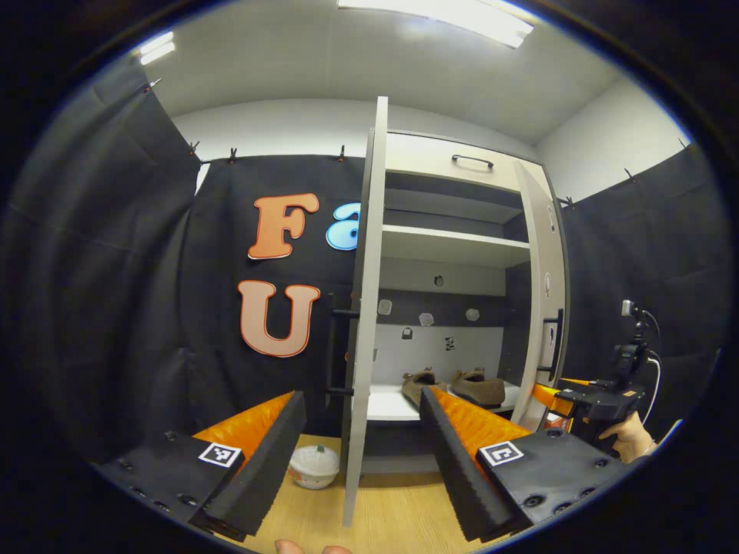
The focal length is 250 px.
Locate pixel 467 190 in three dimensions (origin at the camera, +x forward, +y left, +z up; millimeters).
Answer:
(575, -259, 258)

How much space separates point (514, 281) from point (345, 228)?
2.107ft

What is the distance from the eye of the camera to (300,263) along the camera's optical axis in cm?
87.2

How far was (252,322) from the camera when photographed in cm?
83.3

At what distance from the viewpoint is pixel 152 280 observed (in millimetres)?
603

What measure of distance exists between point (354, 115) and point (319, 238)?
4.380 ft

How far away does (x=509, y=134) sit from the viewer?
178.1 centimetres

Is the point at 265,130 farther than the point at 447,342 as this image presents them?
Yes

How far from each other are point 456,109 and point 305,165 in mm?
1713

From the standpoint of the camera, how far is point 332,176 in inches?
38.40

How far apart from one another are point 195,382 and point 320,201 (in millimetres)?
986

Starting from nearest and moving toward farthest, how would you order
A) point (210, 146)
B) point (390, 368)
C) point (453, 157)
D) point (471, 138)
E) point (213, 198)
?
point (453, 157) < point (390, 368) < point (213, 198) < point (210, 146) < point (471, 138)

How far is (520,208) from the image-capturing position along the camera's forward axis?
2.047 feet

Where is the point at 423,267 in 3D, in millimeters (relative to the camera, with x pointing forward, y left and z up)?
(768, -170, 35)

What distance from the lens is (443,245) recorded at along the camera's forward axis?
0.599m

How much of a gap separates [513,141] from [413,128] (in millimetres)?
1033

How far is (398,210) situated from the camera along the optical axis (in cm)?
78.8

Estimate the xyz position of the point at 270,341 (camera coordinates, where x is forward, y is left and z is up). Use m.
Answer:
(0.829, 0.364, -0.269)

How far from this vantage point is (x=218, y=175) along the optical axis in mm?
923

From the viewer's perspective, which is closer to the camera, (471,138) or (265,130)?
(265,130)

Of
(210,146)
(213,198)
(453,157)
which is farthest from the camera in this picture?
(210,146)

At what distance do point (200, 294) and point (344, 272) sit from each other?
1.895 feet

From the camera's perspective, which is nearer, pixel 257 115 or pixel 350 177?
pixel 350 177
